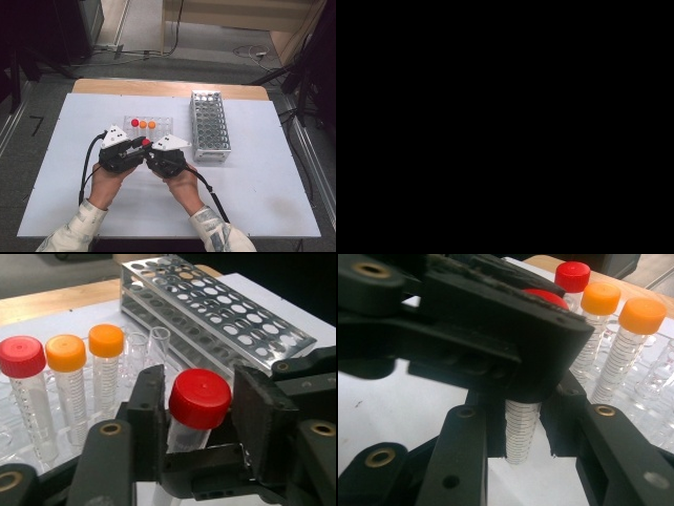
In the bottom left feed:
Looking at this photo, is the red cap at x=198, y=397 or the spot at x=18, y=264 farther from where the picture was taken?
Looks like the spot at x=18, y=264.
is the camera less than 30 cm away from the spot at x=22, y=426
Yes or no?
Yes.
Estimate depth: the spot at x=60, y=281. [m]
Somewhere near 1.839 m.
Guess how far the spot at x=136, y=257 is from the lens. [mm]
Approximately 1956 mm.
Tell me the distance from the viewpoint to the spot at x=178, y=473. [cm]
The spot at x=178, y=473 sits about 9.9 cm away.
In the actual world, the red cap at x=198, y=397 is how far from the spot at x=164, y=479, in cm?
I get 3.4 cm.
